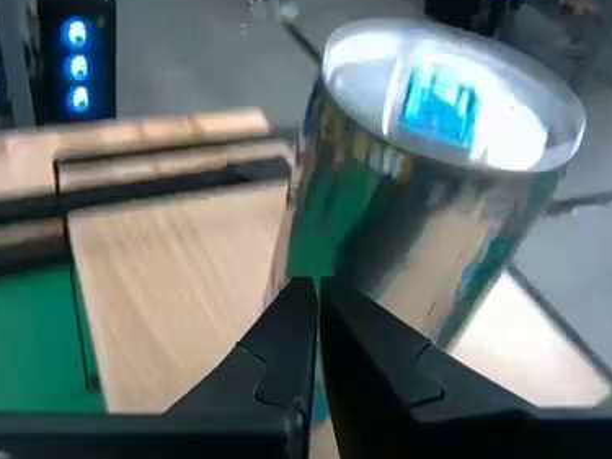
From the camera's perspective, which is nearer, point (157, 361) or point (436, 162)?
point (436, 162)

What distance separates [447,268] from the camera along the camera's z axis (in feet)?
0.380

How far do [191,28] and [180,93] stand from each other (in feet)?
2.171

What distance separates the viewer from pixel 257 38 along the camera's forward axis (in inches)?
106.39

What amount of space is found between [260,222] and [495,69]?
0.158 m

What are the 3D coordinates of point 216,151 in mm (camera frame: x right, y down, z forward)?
(-92, -80, 533)

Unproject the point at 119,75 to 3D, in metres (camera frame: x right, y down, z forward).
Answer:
(-0.792, -0.653, 2.193)

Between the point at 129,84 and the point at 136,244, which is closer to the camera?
the point at 136,244

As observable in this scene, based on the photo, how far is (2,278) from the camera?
38.3cm

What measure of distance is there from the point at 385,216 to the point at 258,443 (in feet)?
0.251

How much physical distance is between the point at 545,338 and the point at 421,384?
0.675 feet

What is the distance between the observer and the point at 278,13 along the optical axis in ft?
9.796

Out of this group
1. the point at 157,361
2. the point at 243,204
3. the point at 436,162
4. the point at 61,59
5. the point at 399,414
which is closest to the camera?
the point at 399,414

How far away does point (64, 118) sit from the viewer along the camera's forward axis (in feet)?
5.872

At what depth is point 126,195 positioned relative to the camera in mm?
447

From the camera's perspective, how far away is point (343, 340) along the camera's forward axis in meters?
0.085

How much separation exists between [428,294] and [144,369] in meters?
0.121

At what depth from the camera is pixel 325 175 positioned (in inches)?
4.40

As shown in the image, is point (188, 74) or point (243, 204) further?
point (188, 74)

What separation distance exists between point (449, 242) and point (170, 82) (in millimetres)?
2299

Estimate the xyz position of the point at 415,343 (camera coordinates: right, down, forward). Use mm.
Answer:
(15, 16, 76)

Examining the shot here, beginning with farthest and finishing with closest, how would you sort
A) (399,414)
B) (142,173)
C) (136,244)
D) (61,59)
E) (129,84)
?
(129,84), (61,59), (142,173), (136,244), (399,414)

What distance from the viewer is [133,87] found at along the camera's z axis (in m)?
2.147
